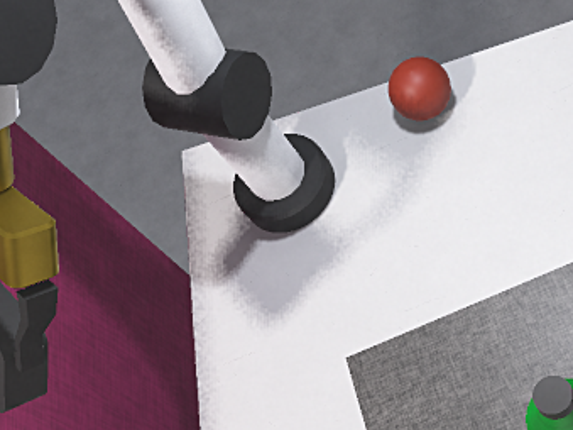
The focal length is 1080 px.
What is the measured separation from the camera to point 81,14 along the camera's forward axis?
2.894 metres

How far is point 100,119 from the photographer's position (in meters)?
2.688

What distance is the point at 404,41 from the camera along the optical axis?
242.9 cm

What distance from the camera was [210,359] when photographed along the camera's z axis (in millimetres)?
1125

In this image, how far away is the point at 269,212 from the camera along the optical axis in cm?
113.9

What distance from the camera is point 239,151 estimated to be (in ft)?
3.494
